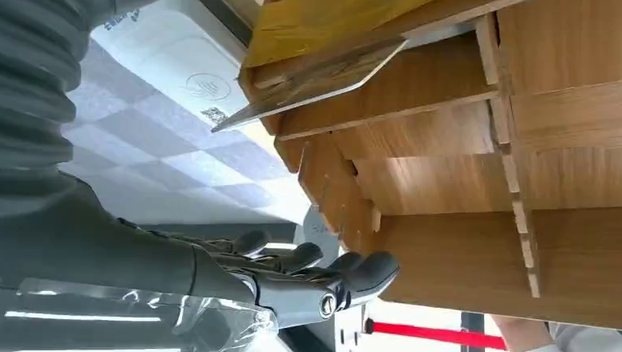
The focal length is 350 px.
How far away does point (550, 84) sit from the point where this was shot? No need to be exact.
13 centimeters.

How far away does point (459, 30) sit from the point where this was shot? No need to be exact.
13 centimeters.

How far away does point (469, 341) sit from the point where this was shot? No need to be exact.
136 centimeters.

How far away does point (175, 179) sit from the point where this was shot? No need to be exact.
309 centimeters.

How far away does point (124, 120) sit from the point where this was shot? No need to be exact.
223 centimeters.

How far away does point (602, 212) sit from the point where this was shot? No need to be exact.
19 centimeters.

